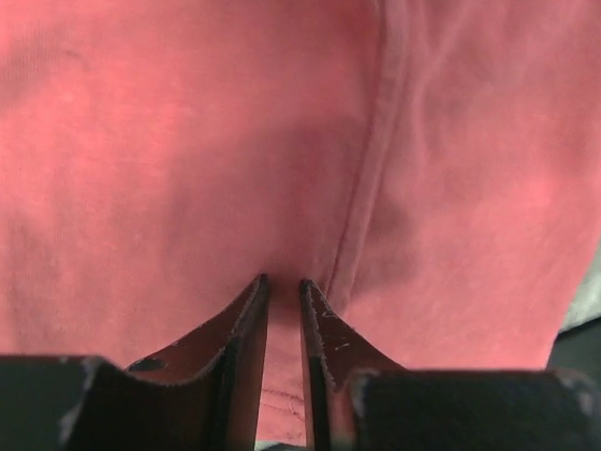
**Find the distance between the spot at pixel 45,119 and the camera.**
I'd estimate 115 mm.

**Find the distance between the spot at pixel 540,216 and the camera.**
I'd estimate 161 mm.

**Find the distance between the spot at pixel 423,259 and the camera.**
I'd estimate 158 mm.

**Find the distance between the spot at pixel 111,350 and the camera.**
I'd estimate 148 mm.

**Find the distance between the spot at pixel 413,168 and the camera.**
I'd estimate 141 mm.

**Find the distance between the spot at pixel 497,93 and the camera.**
I'd estimate 139 mm.

